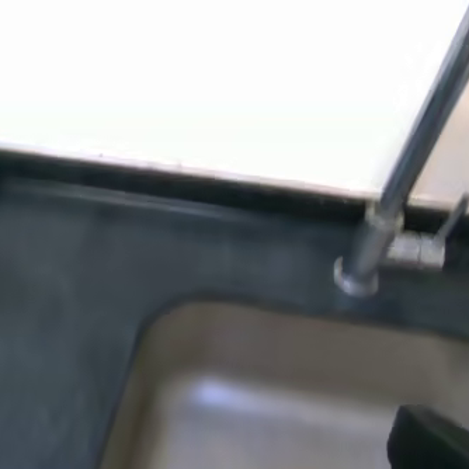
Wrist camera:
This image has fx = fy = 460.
- gripper lateral delta to the upright chrome tap at (x=423, y=155): Right 22.1 centimetres
- gripper advance to level with the upright chrome tap at (x=423, y=155): 33.6 centimetres
